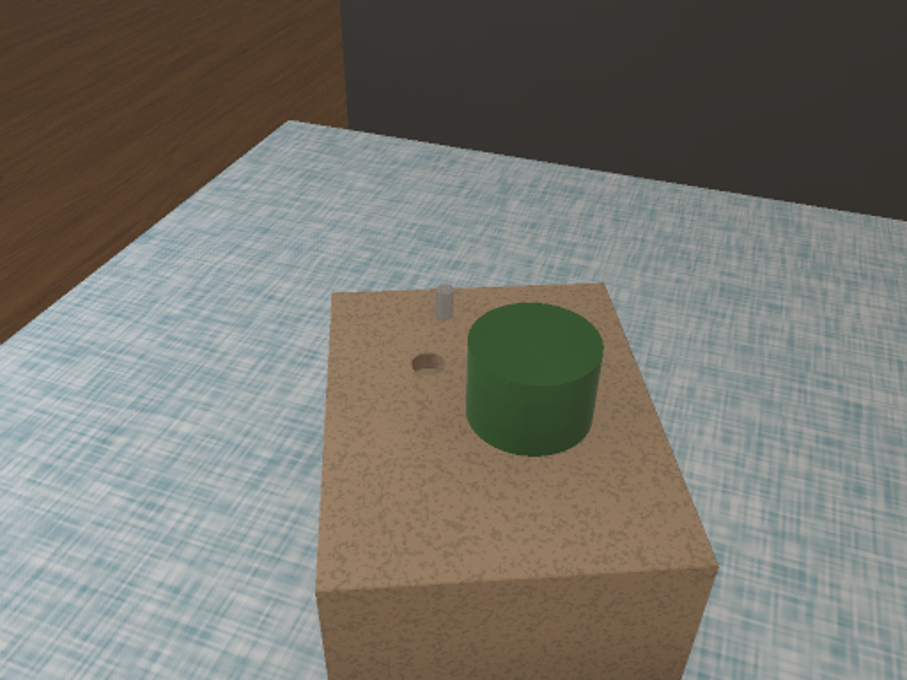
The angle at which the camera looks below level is 38 deg.
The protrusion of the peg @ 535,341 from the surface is 35 millimetres.
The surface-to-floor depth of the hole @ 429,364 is 8 millimetres.
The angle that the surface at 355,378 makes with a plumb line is 90 deg.
